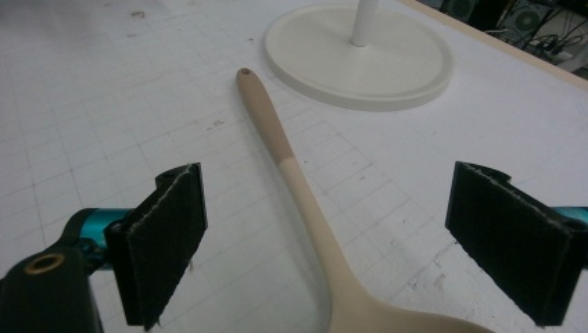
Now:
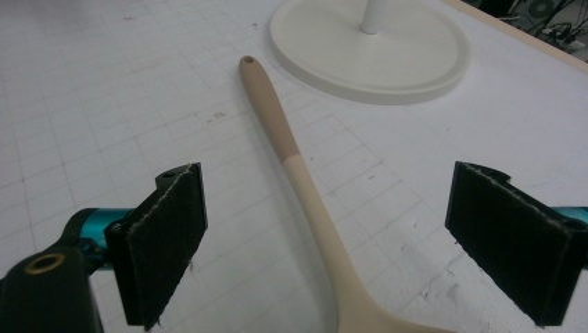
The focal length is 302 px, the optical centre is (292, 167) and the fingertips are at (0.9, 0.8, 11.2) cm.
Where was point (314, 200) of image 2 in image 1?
[307, 198]
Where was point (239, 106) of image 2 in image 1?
[236, 114]
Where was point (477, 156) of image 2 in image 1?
[462, 157]
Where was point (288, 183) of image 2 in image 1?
[284, 184]
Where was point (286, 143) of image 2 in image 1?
[281, 147]
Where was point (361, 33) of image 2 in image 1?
[351, 46]
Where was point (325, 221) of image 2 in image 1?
[318, 217]
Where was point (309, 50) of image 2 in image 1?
[303, 62]
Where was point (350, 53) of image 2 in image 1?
[340, 64]
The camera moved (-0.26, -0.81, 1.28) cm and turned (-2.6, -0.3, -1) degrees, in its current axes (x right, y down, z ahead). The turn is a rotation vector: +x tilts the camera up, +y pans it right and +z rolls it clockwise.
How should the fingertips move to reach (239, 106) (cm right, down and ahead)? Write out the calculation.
In image 1: (236, 114)
Lens distortion: small
Without the rotation = (236, 114) rotated by (2.6, 0.3, 1) degrees = (238, 99)
Parallax in y = 99 - 106 = -7 px, too small to triangulate
Depth ≈ 24.6 cm
Right of the camera = (x - centre x) * depth / focal length = (239 - 292) * 24.6 / 302 = -4.3 cm
Down from the camera = (y - centre y) * depth / focal length = (106 - 167) * 24.6 / 302 = -5.0 cm
From the fingertips = (right, down, depth) - fingertips = (-4.3, -5.0, 24.6) - (0.9, 0.8, 11.2) = (-5.2, -5.8, 13.4) cm
Between the fingers? no
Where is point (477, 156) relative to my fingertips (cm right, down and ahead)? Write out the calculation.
In image 1: (462, 157)
Lens distortion: small, but the parallax is too slight for a reliable depth
Depth ≈ 22.9 cm
Right of the camera ≈ 14.2 cm
Down from the camera ≈ -0.9 cm
From the fingertips = (right, down, depth) - fingertips = (14.2, -0.9, 22.9) - (0.9, 0.8, 11.2) = (13.3, -1.7, 11.7) cm
Between the fingers? no
